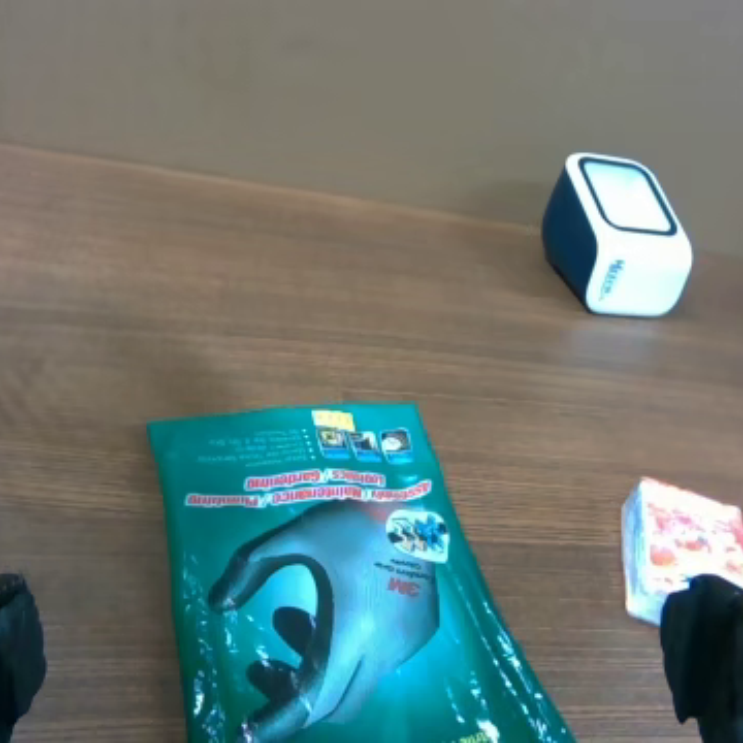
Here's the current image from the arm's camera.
> In a y-up frame laid over the photo, is the y component of the offset vector from the white barcode scanner at (611, 230) toward the green glove package at (345, 642) negative or positive? Return JSON.
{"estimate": "negative"}
> Raising the minimum range of a depth filter until one of the white barcode scanner at (611, 230) or the green glove package at (345, 642) is dropped, which goes first? Return JSON.
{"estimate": "the green glove package"}
> Turn this photo 90° to the right: does the white barcode scanner at (611, 230) end up below or above the green glove package at (345, 642)? Return JSON.
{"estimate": "below"}
> In the image, which direction should the green glove package at (345, 642) be nudged to increase its distance from the white barcode scanner at (611, 230), left or right? Return JSON.
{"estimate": "left"}
